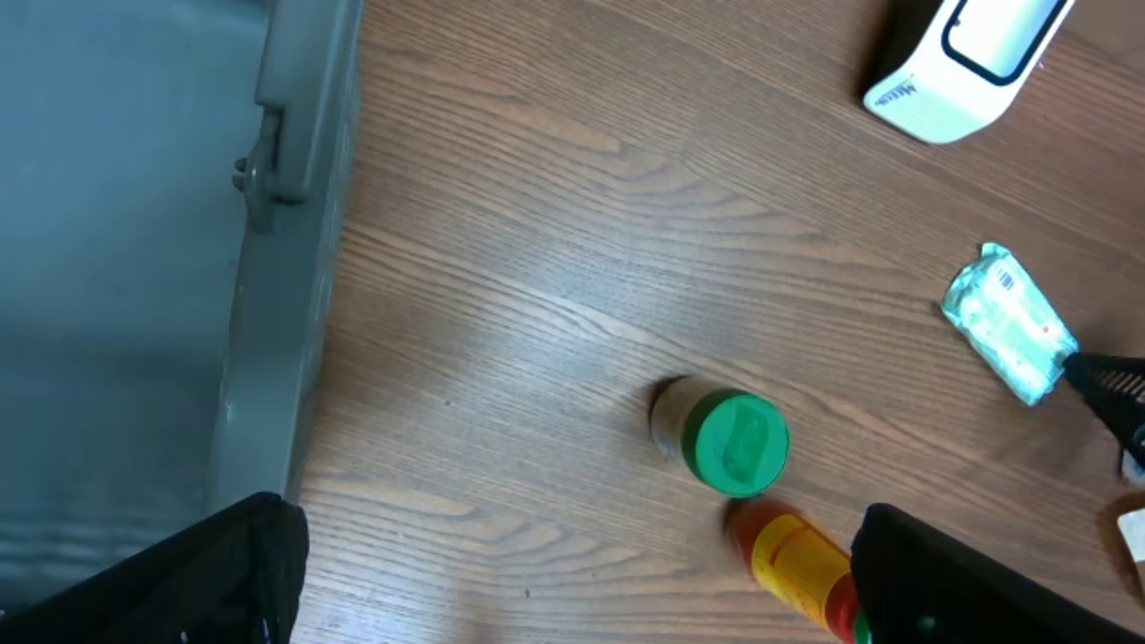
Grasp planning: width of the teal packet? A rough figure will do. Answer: roughly 7 cm
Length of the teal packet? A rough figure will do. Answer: roughly 12 cm
